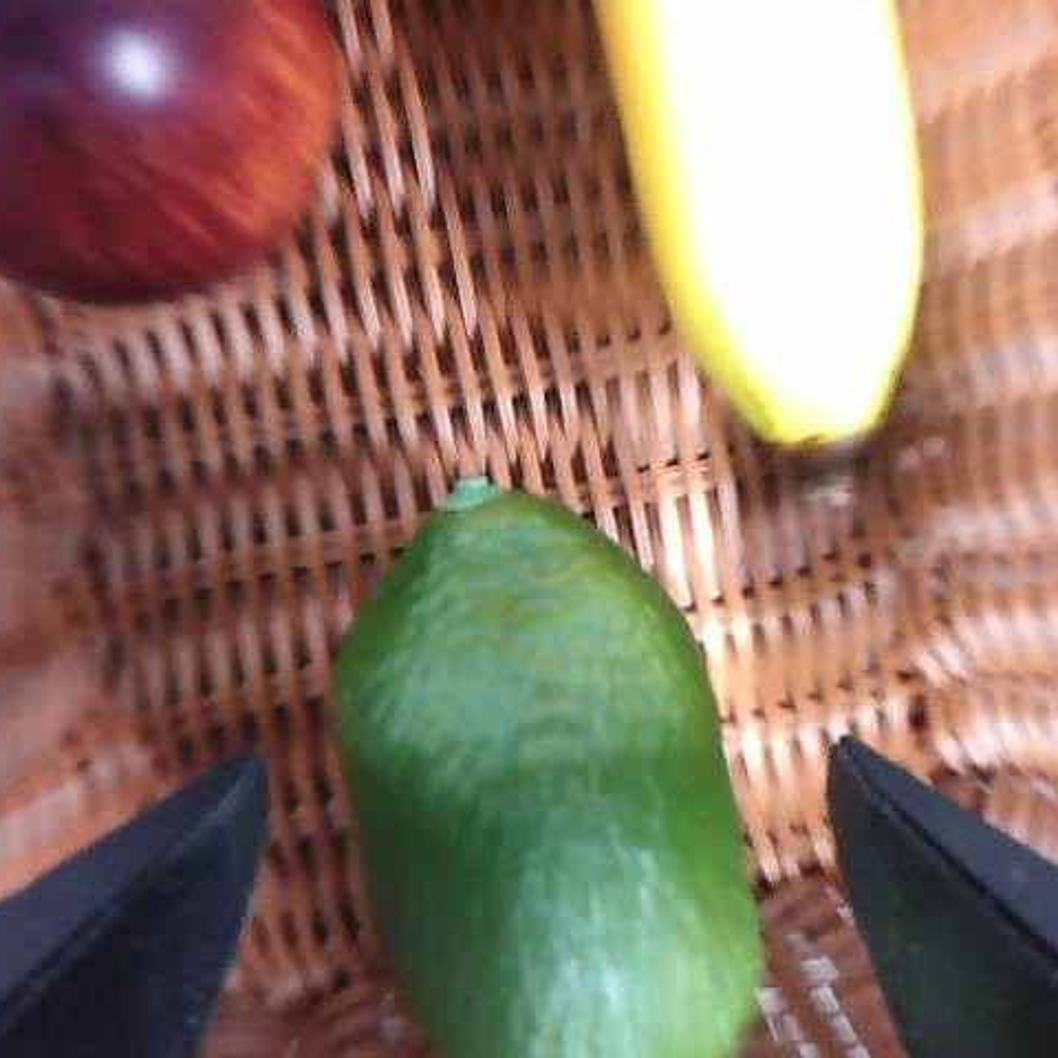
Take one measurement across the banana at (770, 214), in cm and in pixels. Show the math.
Physical span ≈ 3.9 cm
Endpoints: (647, 233), (921, 191)
Apparent span = √((921 - 647)² + (233 - 191)²) = 277 px
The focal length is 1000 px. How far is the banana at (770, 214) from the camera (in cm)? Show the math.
Depth = focal length · physical span / apparent span = 1000 · 3.9 / 277 = 14.1 cm
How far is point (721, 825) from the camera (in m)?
0.127
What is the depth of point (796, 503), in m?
0.177
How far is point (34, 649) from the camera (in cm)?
15.6
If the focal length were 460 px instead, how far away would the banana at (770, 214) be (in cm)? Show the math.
Depth = focal length · physical span / apparent span = 460 · 3.9 / 277 = 6.5 cm
